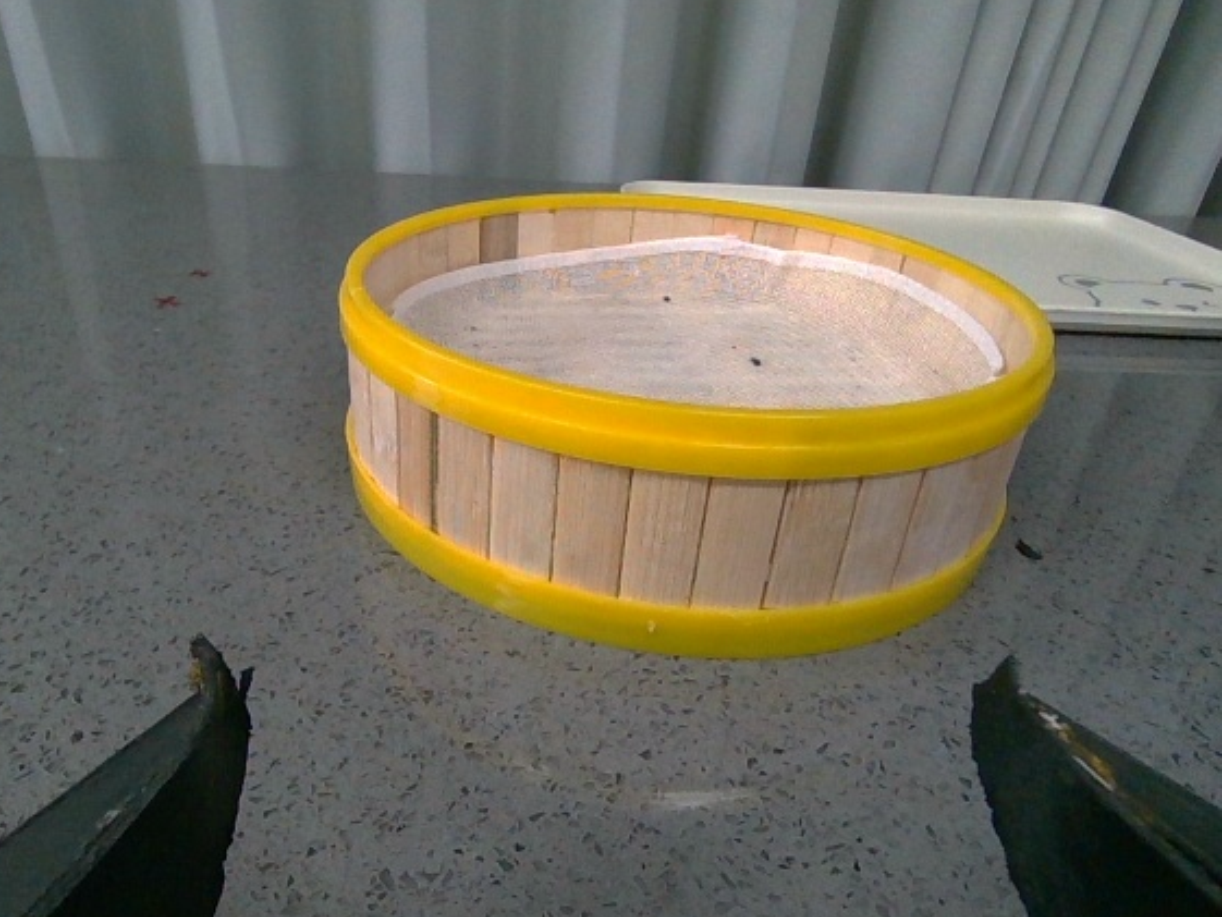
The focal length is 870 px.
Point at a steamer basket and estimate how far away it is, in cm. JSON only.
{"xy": [634, 523], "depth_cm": 20.6}
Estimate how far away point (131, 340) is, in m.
0.384
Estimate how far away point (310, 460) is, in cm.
30.0
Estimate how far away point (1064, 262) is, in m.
0.586
